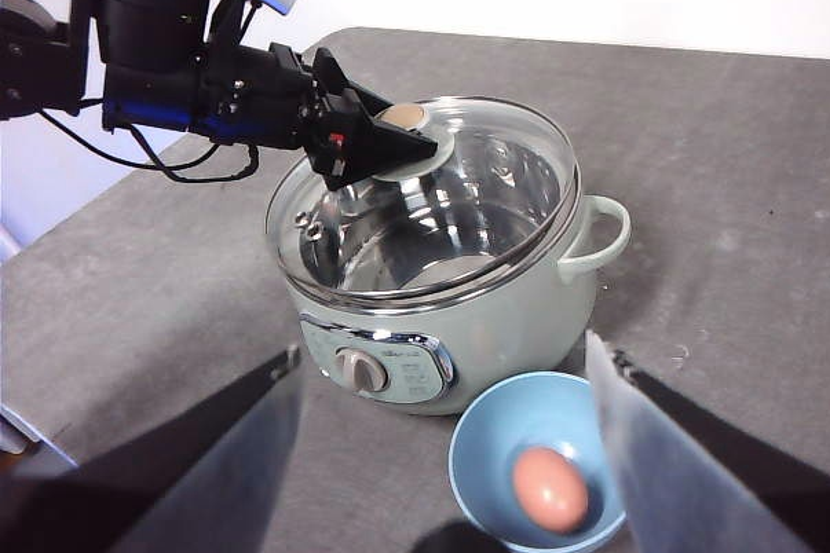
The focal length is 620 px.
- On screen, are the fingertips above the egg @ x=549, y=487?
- yes
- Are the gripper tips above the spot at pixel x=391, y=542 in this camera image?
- yes
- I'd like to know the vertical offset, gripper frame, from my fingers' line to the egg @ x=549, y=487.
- down: 21.0 cm
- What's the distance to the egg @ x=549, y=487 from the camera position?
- 38.8 cm
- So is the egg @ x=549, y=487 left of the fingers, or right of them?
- right
